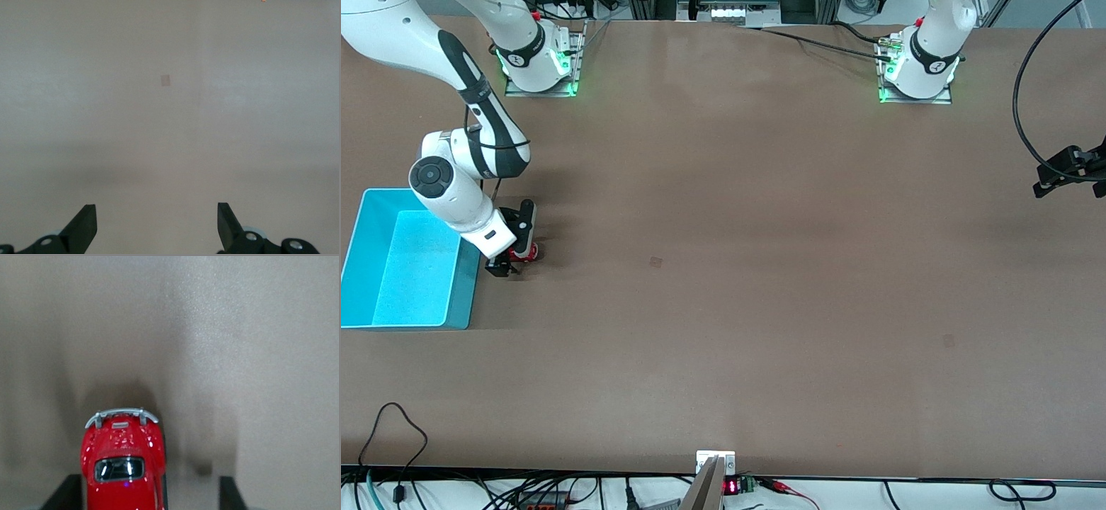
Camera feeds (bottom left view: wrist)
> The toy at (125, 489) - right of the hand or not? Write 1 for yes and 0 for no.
0
